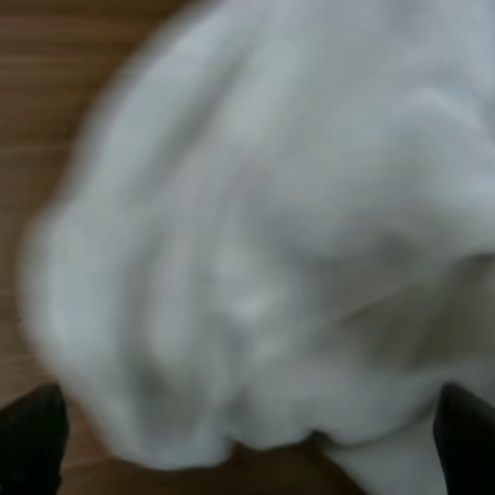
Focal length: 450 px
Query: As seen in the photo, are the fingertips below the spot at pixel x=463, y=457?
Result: No.
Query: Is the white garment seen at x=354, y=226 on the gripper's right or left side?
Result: Right.
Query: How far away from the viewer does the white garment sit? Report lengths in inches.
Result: Around 7.0 inches.
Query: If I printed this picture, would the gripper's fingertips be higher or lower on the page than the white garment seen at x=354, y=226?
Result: Lower.
